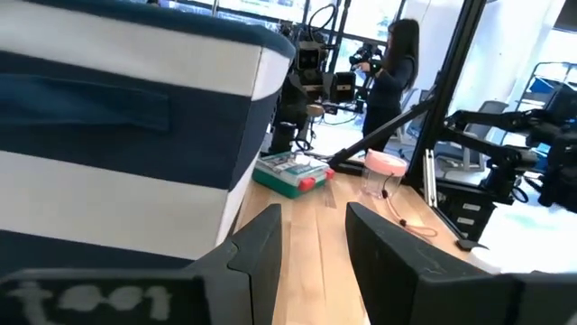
The depth at point (x=522, y=56) is 134.5 inches.
Point (x=484, y=88) appears at a camera distance of 145.2 inches.
Seen from the camera, point (x=532, y=220) lies at a depth of 127.5 inches.
In the real scene, point (x=532, y=220) and point (x=137, y=35) are separated by 165.9 inches, point to point.
The camera sees point (x=26, y=243) at a depth of 9.0 inches.
